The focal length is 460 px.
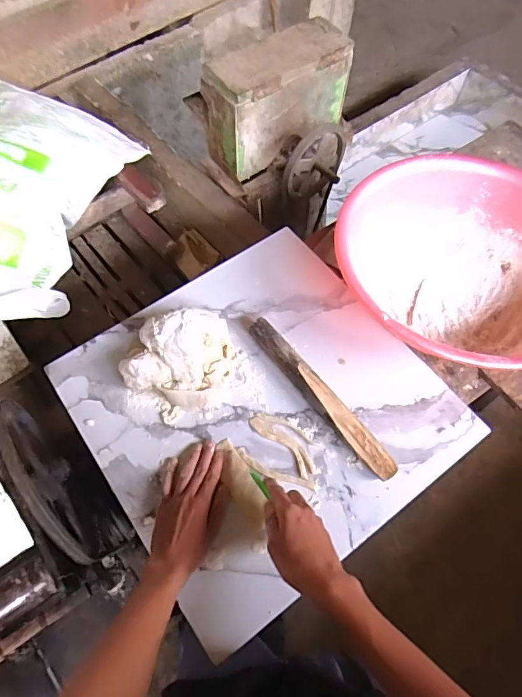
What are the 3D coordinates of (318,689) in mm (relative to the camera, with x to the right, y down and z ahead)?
(59, 351, 474)

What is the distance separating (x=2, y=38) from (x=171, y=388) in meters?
1.237

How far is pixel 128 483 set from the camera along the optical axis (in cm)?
64.8

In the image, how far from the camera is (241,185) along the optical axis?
1.138 m

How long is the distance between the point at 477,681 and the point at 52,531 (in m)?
1.251

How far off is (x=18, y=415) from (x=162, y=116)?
1395 millimetres

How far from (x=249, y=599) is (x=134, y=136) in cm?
119.6

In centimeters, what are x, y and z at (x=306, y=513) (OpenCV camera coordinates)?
(5.3, 19.2, 53.6)

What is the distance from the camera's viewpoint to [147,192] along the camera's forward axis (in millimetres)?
1137

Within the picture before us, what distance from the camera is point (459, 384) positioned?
742 millimetres

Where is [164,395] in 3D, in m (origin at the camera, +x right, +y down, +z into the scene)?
(-0.146, 0.071, 0.695)

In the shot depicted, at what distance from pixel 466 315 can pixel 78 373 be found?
64.5cm

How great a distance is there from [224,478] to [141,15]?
1.578m

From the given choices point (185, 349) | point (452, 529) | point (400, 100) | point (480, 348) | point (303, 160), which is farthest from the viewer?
point (400, 100)

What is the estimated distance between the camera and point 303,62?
100.7 cm

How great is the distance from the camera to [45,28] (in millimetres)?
1338

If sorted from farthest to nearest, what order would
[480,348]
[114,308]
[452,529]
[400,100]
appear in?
[400,100] → [452,529] → [114,308] → [480,348]

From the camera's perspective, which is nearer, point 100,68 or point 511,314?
point 511,314

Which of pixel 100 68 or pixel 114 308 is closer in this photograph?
pixel 114 308

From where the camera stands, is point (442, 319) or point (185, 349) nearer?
point (185, 349)

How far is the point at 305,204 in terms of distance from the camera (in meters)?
1.337

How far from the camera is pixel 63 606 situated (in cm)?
57.2

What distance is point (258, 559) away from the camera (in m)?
0.601
